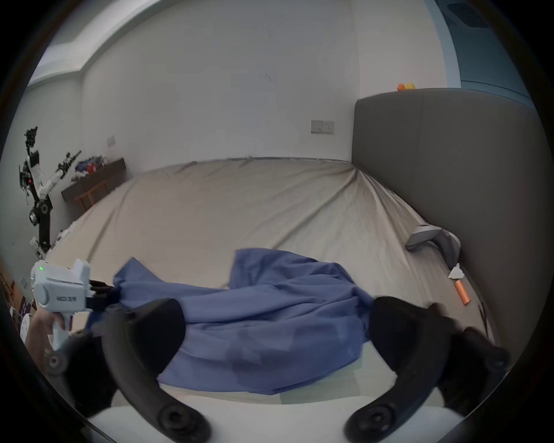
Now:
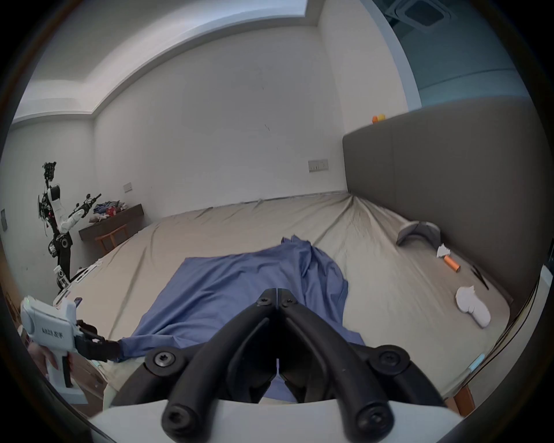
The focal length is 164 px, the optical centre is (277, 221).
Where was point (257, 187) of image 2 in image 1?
[248, 143]
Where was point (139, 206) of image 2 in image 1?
[121, 160]
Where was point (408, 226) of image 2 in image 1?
[426, 231]
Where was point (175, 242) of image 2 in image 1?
[145, 203]
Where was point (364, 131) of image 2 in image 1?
[385, 99]
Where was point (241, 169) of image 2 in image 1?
[232, 121]
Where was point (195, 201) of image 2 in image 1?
[178, 154]
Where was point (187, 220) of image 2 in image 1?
[166, 176]
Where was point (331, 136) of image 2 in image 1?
[342, 97]
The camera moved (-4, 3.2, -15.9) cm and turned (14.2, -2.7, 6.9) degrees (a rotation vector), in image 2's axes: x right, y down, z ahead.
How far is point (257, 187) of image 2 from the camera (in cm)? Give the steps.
Same point in image 1: (248, 143)
Lens distortion: too large to triangulate
Estimated depth ~ 144.4 cm
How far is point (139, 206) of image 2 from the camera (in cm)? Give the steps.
Same point in image 1: (121, 160)
Lens distortion: too large to triangulate
Estimated depth ~ 149.1 cm
